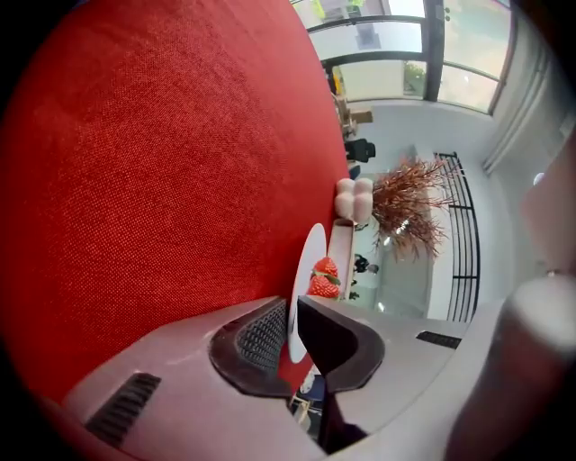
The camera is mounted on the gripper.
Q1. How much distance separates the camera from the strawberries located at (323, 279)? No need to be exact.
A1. Roughly 15 centimetres.

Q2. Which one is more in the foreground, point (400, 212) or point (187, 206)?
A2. Point (187, 206).

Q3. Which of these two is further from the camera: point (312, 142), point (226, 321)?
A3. Point (312, 142).

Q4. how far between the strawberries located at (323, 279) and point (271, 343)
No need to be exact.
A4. Roughly 9 centimetres.

